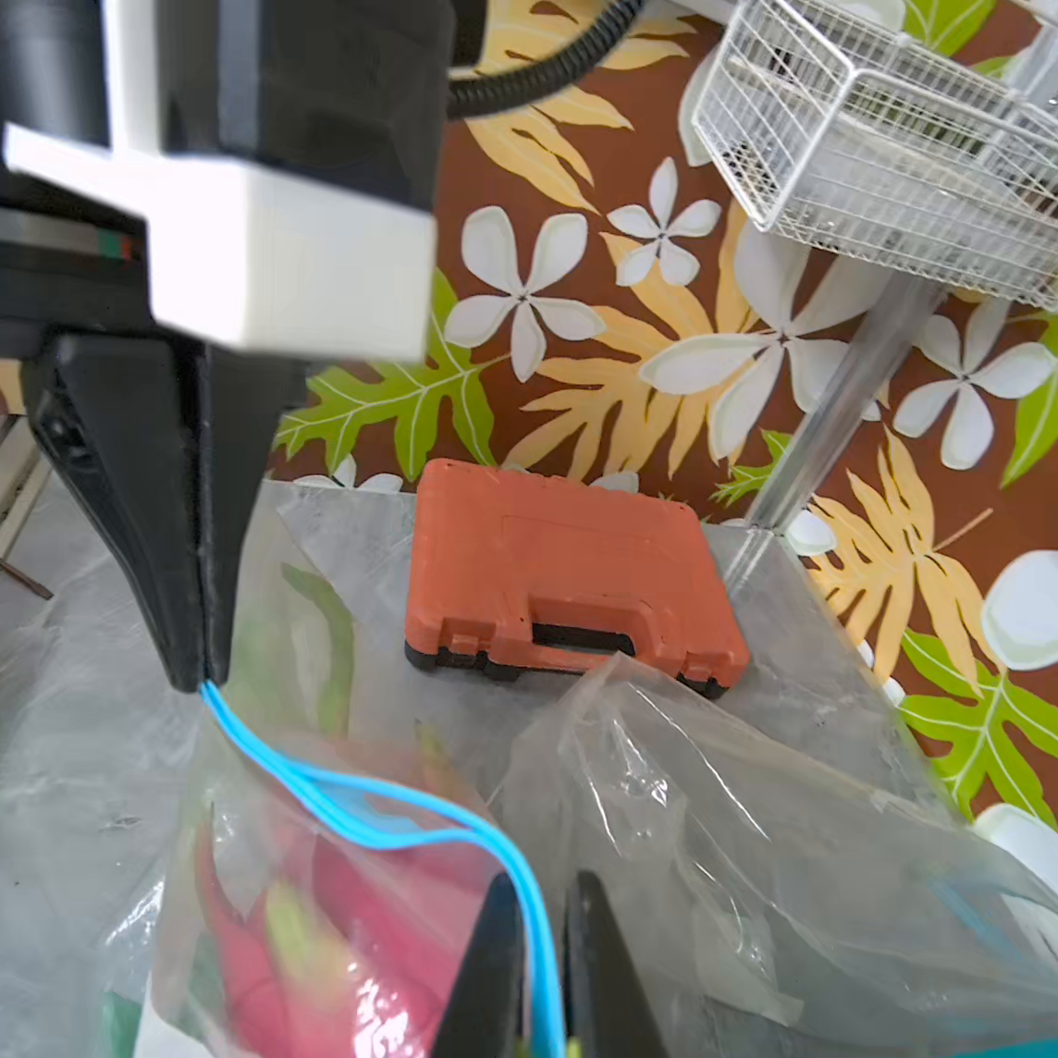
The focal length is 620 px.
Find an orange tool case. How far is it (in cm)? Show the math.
Position in the image: (557, 568)
Edge pixels: (412, 563), (725, 593)
Size in the image = √((725 - 412)² + (593 - 563)²) = 314 px
Real size ≈ 26.2 cm
Distance from the camera = focal length × real size / size in the image = 620 × 26.2 / 314 = 51.7 cm
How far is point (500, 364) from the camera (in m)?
0.582
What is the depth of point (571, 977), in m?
0.077
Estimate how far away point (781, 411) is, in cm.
68.8
